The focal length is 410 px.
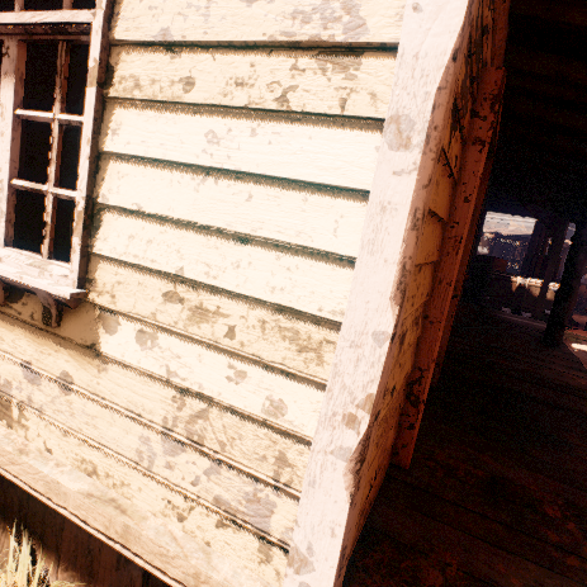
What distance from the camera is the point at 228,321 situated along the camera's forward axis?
151 cm

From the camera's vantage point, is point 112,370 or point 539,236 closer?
point 112,370

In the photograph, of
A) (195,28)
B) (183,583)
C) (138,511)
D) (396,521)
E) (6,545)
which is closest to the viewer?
(195,28)

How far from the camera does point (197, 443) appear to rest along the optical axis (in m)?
1.62

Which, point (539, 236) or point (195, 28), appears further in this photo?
point (539, 236)

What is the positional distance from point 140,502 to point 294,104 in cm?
173

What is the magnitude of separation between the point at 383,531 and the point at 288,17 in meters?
2.18

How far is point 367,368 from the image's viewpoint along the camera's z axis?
1.28m

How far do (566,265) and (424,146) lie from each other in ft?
23.7

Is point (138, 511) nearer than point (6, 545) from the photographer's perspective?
Yes

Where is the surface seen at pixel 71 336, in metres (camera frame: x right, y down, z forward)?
(-1.01, 0.19, 1.88)

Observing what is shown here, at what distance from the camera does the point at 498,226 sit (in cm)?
2994

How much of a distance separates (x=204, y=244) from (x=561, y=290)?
24.0ft

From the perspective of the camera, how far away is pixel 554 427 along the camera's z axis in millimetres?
3486

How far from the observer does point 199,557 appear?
5.25 ft

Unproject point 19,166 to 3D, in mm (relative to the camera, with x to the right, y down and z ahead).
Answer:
(-1380, -644, 2070)

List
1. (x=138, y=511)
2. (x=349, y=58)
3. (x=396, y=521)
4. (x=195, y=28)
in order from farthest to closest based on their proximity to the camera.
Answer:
(x=396, y=521) > (x=138, y=511) > (x=195, y=28) > (x=349, y=58)

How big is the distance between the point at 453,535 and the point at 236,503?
3.77ft

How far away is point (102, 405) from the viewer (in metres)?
1.86

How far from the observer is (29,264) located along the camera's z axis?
195 cm

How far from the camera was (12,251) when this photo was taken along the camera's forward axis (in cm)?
207

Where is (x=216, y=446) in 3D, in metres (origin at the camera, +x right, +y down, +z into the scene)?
(-0.30, 0.59, 1.59)

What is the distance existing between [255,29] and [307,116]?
358mm
